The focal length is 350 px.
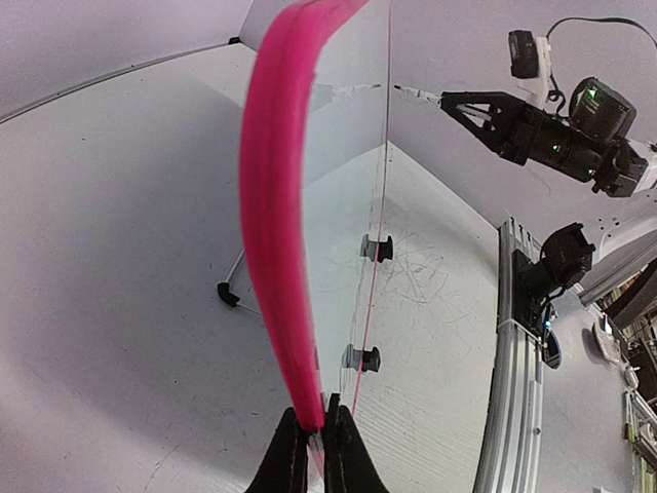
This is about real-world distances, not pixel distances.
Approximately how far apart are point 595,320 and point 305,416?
3.225ft

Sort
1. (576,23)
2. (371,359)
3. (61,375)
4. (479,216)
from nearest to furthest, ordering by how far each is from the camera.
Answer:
(61,375)
(371,359)
(576,23)
(479,216)

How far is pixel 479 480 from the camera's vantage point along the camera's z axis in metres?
0.304

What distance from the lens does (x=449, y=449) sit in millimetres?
318

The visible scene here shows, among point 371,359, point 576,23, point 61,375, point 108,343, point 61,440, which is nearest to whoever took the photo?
point 61,440

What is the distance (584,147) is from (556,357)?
0.375 m

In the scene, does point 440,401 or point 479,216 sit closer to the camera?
point 440,401

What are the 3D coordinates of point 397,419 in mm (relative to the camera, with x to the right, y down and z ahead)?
(79, 182, 317)

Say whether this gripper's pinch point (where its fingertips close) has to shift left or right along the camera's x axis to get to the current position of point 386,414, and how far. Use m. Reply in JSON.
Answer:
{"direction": "right", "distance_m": 0.067}

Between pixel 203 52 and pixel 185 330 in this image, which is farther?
pixel 203 52

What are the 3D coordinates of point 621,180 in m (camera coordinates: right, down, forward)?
(0.360, -0.072, 0.304)

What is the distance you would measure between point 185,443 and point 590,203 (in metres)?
0.812

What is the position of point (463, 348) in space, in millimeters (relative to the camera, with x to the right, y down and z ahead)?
(191, 144, 423)

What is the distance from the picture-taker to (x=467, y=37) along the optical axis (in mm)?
536

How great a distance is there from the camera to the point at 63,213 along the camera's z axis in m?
0.282

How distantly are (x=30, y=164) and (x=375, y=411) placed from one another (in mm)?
451

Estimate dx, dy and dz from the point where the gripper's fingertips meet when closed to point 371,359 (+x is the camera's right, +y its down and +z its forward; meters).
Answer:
(0.053, 0.071, 0.249)

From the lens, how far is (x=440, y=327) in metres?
0.426

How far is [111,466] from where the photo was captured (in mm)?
185

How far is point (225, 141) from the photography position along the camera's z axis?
45.6 centimetres

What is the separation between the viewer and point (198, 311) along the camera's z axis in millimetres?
298

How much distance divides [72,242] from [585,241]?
686 millimetres

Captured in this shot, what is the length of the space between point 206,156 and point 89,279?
8.69 inches

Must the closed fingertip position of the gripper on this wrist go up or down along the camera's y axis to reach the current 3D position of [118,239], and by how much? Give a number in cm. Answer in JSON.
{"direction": "up", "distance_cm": 5.2}

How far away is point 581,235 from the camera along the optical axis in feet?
1.515

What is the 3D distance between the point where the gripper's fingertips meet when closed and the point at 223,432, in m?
0.195

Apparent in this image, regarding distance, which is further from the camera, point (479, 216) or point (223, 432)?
point (479, 216)
